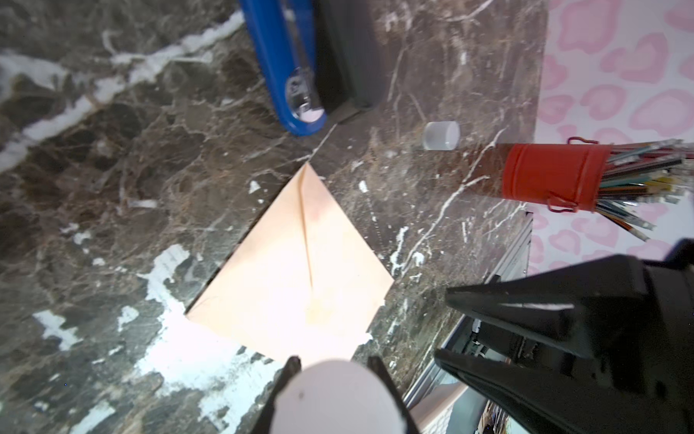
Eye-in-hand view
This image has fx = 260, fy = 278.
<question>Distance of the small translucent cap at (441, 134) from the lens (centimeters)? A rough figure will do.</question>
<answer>approx. 25 cm</answer>
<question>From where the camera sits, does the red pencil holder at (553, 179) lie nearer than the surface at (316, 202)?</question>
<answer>no</answer>
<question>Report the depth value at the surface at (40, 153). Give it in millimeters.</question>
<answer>approx. 92 mm</answer>
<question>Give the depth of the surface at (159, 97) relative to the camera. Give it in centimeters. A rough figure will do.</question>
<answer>approx. 11 cm</answer>
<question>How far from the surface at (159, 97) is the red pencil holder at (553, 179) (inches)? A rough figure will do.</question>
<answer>approx. 19 in</answer>
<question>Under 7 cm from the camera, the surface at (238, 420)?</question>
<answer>no</answer>
